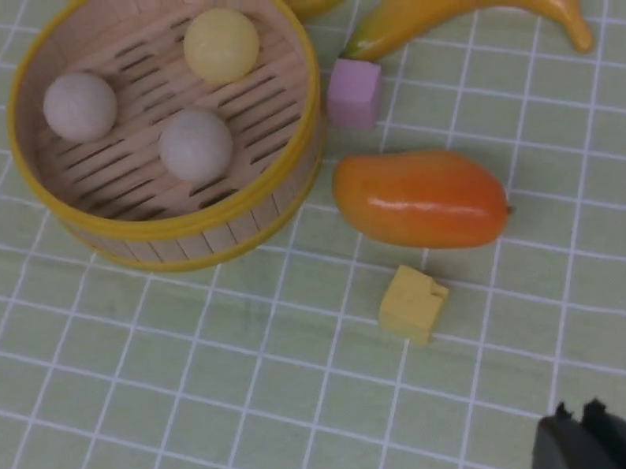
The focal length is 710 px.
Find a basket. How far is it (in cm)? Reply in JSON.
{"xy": [159, 223], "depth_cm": 46.3}
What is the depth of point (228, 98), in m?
0.53
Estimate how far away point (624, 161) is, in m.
0.51
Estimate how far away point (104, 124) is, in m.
0.52
